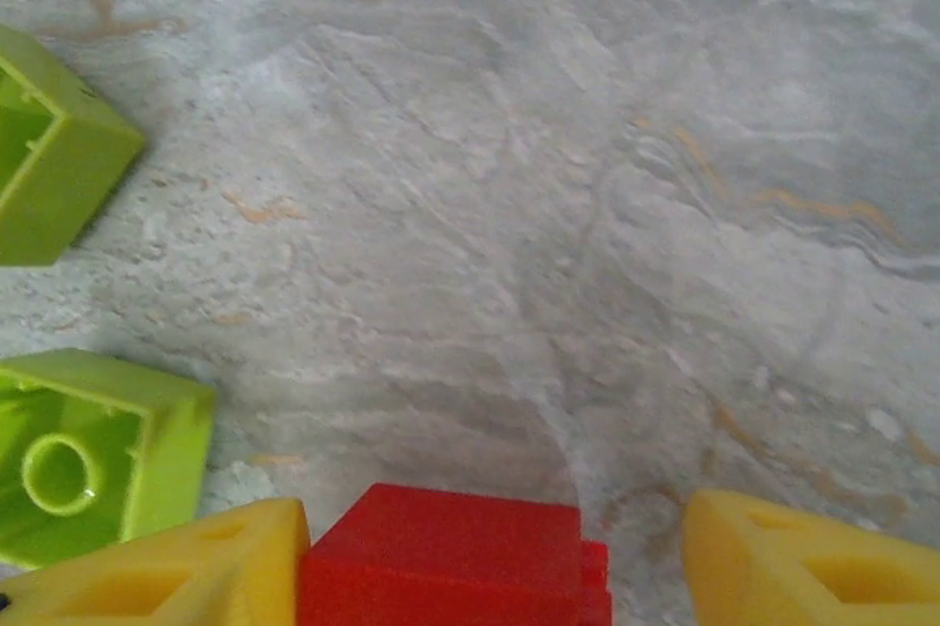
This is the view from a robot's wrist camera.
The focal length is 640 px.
**Question:** Find the offset of the lime green lego @ (88,446) from the fingertip point, expressed in the gripper frame.
**Answer:** Left 6.8 centimetres, up 0.2 centimetres and forward 1.5 centimetres

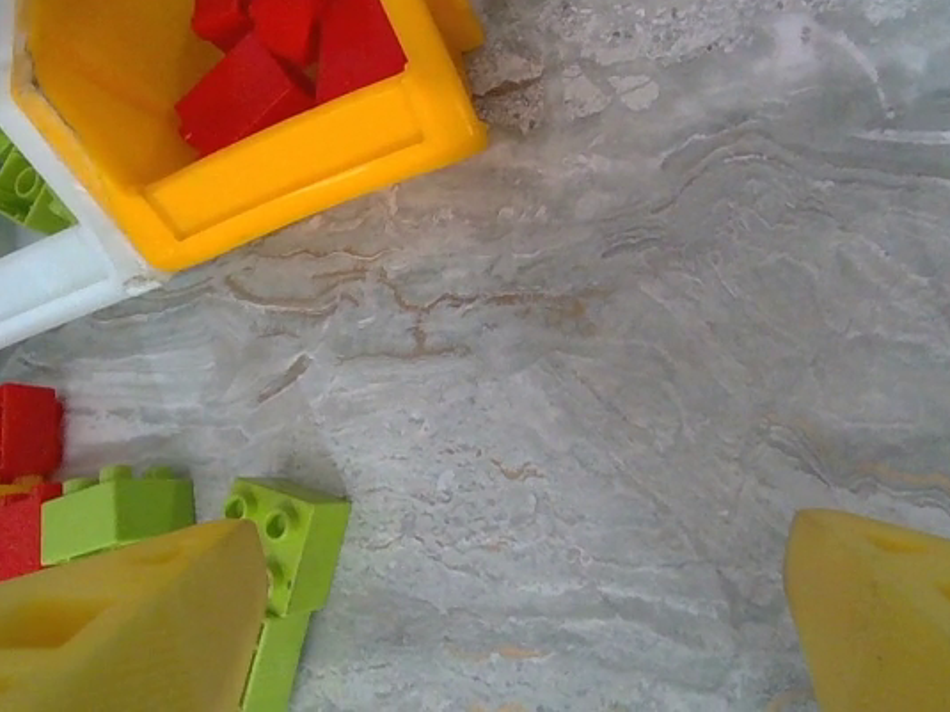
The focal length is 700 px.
**Question:** Find the offset of the orange-yellow bin @ (110,55) from the fingertip point, expressed in the gripper frame.
**Answer:** Left 13.2 centimetres, up 4.5 centimetres and forward 16.5 centimetres

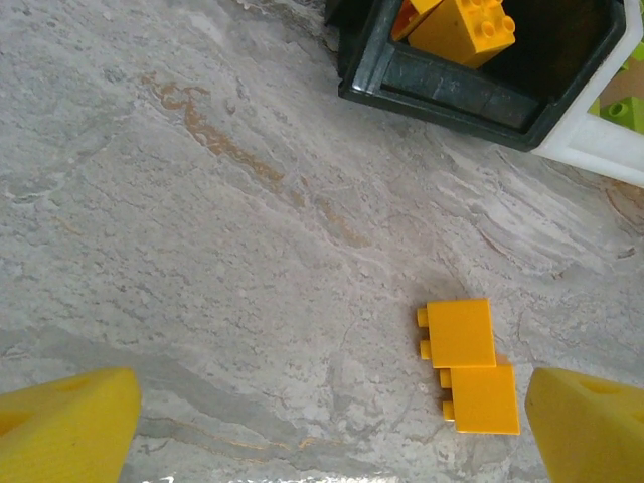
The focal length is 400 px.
**Question:** Find the offset of the green lego @ (625,113) from the fingertip point, expressed in the gripper frame.
**Answer:** Right 19.6 centimetres, up 3.7 centimetres and forward 20.6 centimetres

